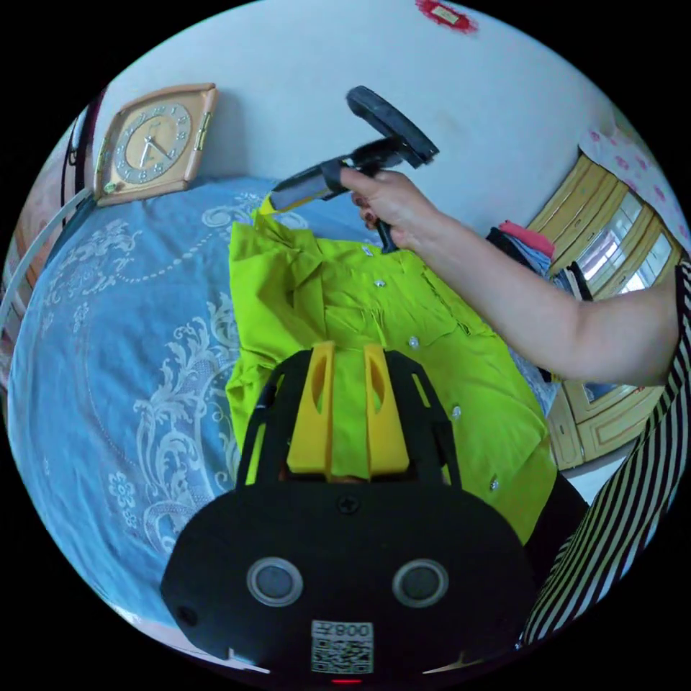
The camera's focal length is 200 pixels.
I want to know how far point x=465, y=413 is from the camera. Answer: 0.297 meters
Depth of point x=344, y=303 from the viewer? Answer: 0.329 meters
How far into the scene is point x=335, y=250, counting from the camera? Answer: 0.397 meters
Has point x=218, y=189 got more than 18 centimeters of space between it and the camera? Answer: Yes
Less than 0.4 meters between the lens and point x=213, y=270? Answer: Yes
